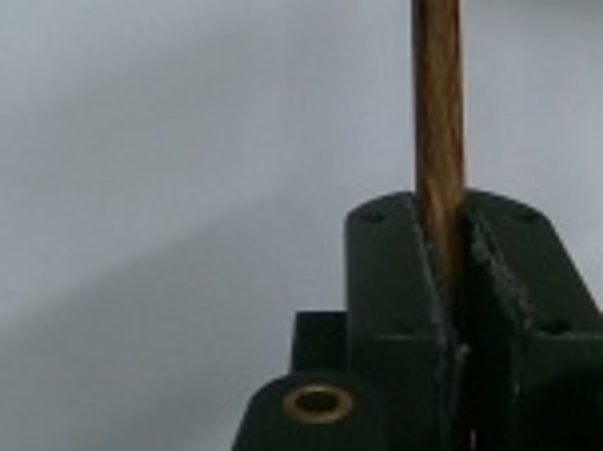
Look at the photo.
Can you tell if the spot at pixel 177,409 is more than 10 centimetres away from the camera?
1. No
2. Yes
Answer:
2
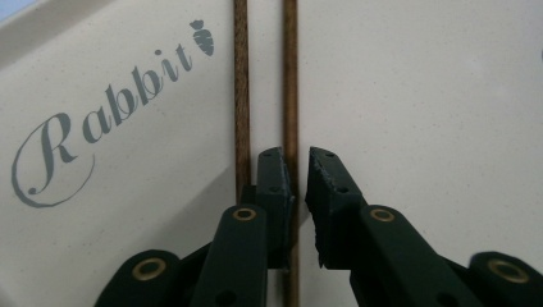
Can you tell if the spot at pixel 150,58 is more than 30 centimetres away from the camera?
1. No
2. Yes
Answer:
1
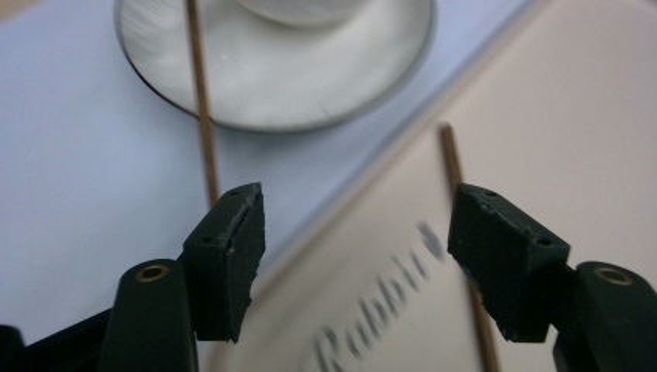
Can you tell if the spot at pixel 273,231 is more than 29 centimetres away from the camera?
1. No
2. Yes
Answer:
1
